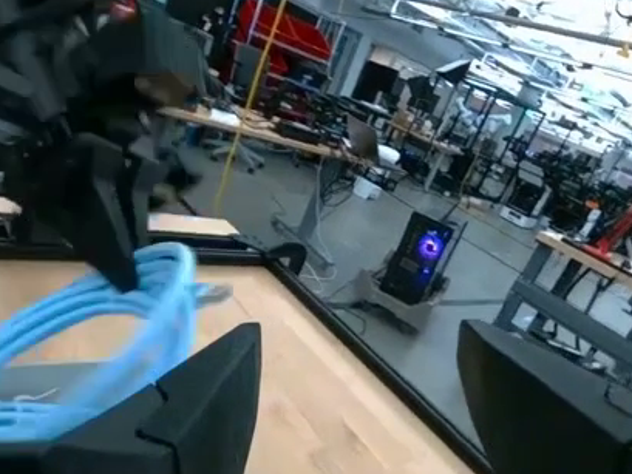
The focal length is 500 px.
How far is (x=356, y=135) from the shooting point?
3.237 metres

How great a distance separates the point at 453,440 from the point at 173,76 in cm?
52.9

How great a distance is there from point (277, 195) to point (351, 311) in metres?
1.823

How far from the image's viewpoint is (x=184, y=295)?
23.9 centimetres

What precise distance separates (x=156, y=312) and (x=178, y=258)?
3.2 centimetres

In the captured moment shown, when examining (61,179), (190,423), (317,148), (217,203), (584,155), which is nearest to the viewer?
(190,423)

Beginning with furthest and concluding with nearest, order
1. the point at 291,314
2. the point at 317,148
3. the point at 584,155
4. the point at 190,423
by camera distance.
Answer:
the point at 584,155
the point at 317,148
the point at 291,314
the point at 190,423

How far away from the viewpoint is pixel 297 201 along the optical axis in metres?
4.541

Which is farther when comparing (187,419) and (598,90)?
(598,90)

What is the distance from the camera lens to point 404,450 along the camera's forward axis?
560 mm

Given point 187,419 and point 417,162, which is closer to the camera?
point 187,419

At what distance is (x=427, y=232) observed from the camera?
9.224 feet

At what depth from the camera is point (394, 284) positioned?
2928 mm

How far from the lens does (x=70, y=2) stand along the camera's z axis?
269 mm

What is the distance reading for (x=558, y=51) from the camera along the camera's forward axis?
5.015 metres

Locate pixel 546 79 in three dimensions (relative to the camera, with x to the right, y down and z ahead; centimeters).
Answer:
(230.8, -157.9, 509.1)

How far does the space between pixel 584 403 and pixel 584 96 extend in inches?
223.28

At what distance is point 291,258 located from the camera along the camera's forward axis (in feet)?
2.992

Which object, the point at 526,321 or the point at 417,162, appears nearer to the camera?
the point at 526,321

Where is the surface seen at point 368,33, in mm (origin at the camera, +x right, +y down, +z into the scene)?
(560, -2187, 5454)

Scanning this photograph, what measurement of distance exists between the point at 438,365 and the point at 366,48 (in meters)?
3.865

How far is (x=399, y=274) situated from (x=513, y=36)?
3626mm

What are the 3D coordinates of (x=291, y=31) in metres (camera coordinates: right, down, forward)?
(-0.263, -2.152, 5.317)
